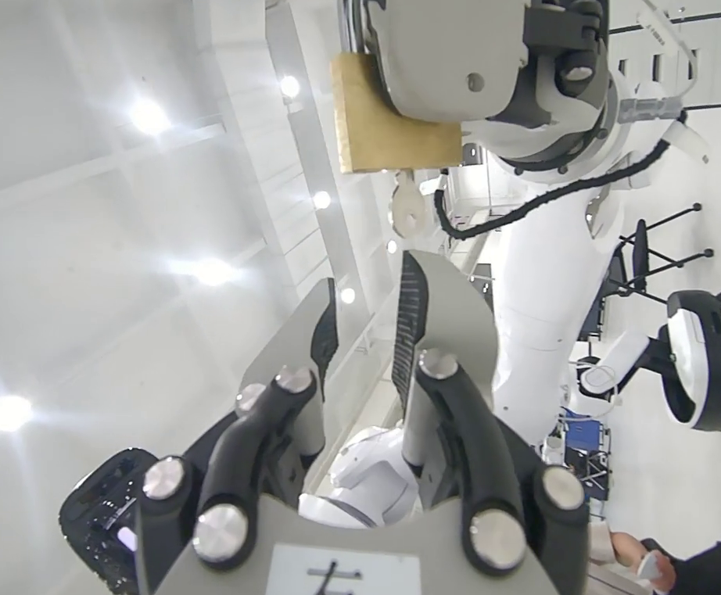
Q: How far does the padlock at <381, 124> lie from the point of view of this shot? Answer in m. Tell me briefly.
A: Around 0.11m.
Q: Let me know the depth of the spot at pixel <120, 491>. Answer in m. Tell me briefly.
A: About 0.60m from the camera.
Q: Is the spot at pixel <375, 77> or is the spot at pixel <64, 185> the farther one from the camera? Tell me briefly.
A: The more distant is the spot at pixel <64, 185>.
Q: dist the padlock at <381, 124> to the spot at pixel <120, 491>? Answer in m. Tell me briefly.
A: Around 0.74m.
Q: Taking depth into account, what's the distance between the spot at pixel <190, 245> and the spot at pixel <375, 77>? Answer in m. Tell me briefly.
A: I'd say 3.46m.
